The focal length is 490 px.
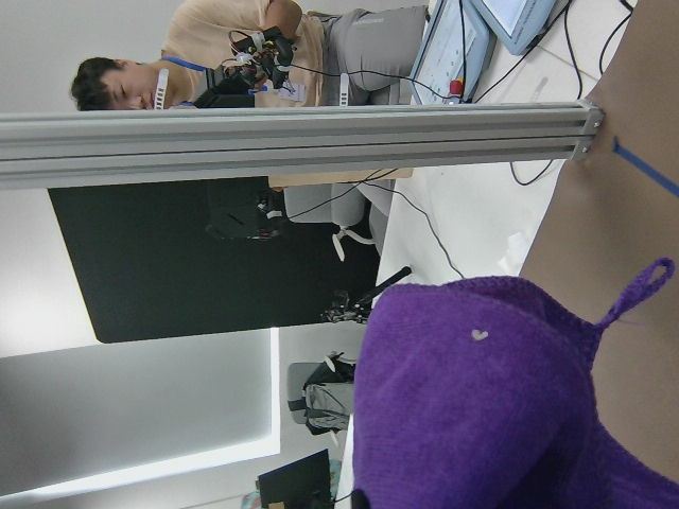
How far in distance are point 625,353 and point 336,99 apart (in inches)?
49.22

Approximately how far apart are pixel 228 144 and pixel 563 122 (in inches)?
14.85

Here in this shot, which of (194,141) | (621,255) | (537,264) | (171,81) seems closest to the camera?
(194,141)

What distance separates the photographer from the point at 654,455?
558mm

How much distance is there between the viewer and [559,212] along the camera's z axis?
0.66 m

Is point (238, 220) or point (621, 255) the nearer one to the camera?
point (621, 255)

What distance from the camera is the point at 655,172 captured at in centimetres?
51.8

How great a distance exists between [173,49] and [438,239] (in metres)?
1.08

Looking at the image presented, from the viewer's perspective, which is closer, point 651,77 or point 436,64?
point 651,77

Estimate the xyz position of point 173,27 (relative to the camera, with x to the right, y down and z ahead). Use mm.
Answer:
(-545, -737, 1596)

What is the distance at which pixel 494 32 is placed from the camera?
87.8 centimetres

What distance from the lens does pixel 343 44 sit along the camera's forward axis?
1.50 metres

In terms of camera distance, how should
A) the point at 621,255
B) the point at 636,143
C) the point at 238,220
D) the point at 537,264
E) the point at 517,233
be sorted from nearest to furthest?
the point at 636,143
the point at 621,255
the point at 537,264
the point at 517,233
the point at 238,220

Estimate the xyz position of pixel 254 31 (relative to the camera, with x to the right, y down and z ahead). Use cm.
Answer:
(-28.7, -73.5, 162.4)

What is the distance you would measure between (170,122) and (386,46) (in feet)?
3.44

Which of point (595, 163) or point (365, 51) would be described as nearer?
point (595, 163)

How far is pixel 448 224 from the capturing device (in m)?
1.19

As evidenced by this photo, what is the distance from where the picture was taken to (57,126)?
417 mm

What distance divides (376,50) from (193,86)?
1.952 ft

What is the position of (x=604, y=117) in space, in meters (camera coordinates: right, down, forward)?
(0.305, -0.158, 0.568)

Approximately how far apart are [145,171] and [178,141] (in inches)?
1.75

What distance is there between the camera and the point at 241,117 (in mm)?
463

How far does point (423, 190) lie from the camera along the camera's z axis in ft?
4.25
